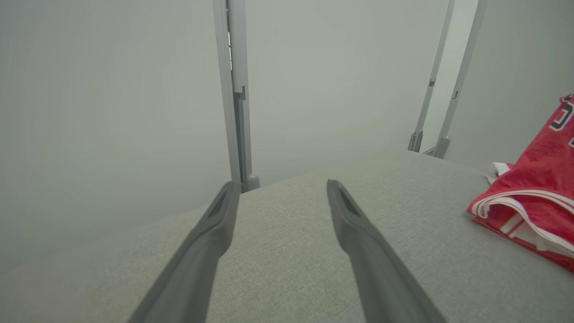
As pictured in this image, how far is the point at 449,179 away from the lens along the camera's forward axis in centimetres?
39.9

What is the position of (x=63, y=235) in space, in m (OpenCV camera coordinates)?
(-0.475, 0.137, 0.442)

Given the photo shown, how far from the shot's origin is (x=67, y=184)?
1.374 feet

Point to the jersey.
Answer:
(533, 179)

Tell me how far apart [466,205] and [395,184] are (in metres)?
0.10

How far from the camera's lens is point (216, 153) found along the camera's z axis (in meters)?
0.59

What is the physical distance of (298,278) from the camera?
20.6cm

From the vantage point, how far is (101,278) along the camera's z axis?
20.9 centimetres

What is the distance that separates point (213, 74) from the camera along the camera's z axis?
509mm

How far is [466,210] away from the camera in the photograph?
29.7 cm

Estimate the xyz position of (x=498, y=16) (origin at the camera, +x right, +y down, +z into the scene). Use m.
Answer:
(0.825, -0.604, 0.799)

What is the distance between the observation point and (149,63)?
0.43 meters

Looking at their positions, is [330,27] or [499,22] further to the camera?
[499,22]

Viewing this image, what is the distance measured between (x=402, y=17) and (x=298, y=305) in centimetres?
99.7

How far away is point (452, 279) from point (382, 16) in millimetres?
836

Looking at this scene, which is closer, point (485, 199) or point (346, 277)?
point (346, 277)

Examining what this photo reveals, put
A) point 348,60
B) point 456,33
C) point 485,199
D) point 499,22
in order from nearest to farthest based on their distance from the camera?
point 485,199
point 348,60
point 499,22
point 456,33

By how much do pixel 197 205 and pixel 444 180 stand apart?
0.58m
